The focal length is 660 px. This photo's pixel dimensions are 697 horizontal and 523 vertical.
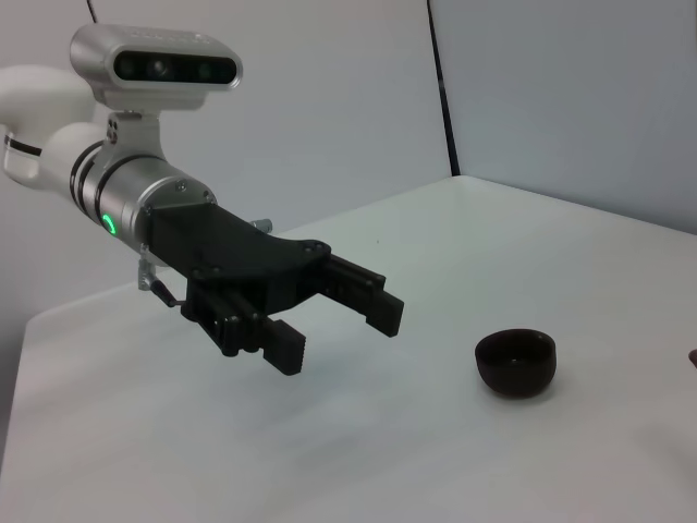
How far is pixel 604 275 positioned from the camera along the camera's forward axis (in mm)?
567

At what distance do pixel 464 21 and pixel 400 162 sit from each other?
0.653 ft

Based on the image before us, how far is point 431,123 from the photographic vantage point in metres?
0.90

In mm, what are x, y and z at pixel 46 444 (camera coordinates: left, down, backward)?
(234, 137, -504)

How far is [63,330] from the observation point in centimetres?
71.3

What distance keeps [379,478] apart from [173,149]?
1.756 ft

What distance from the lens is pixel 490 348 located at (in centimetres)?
45.3

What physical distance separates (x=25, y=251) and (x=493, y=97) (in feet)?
1.89

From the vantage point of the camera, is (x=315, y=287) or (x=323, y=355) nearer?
(x=315, y=287)

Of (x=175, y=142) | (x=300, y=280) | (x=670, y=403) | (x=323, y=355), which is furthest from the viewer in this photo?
(x=175, y=142)

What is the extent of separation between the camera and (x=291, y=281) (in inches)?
13.64

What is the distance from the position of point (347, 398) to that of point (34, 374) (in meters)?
0.33

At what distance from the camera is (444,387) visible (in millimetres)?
462

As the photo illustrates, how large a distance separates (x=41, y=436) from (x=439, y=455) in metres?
0.32

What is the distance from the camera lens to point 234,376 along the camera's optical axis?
1.768ft

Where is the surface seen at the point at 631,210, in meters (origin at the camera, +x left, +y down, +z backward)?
(-0.279, -0.053, -0.673)

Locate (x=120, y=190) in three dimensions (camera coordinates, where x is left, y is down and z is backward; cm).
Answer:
(13.5, -4.2, -38.1)

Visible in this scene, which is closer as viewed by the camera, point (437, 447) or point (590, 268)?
point (437, 447)

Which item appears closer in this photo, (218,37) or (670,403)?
(670,403)

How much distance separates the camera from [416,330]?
0.55 meters

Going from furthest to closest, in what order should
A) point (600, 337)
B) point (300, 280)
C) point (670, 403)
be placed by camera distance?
point (600, 337) → point (670, 403) → point (300, 280)

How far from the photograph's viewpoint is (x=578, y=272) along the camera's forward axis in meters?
0.58

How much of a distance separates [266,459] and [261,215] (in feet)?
1.55
